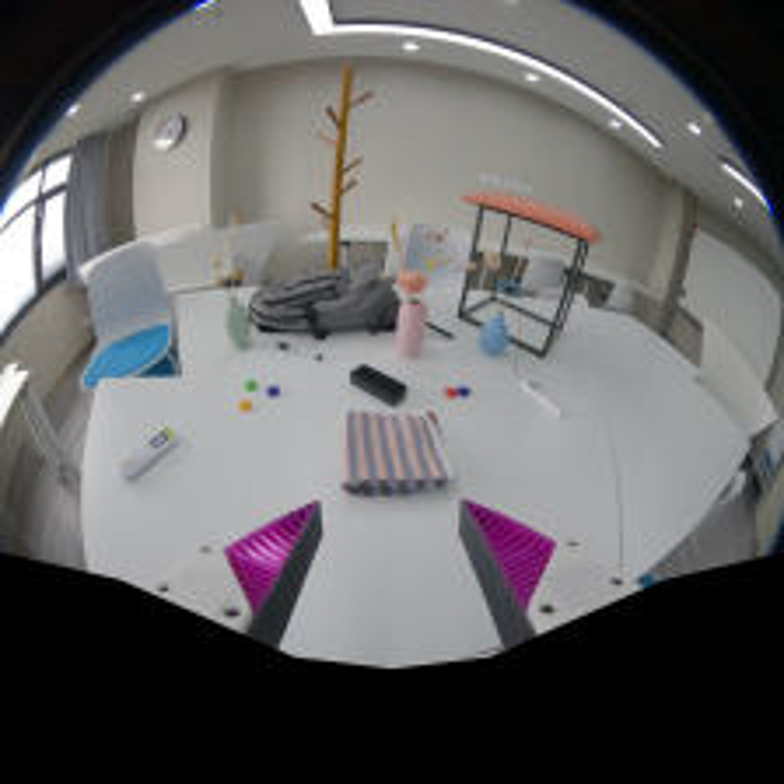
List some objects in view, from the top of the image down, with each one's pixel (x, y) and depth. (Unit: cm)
- white chair: [540, 271], 231.0 cm
- gray backpack: [355, 295], 85.0 cm
- white chair: [624, 295], 258.2 cm
- green vase: [236, 320], 73.2 cm
- pink vase: [411, 327], 76.5 cm
- blue vase: [491, 337], 84.5 cm
- black case: [369, 379], 68.1 cm
- white remote control: [159, 446], 47.5 cm
- striped folded cloth: [383, 453], 53.1 cm

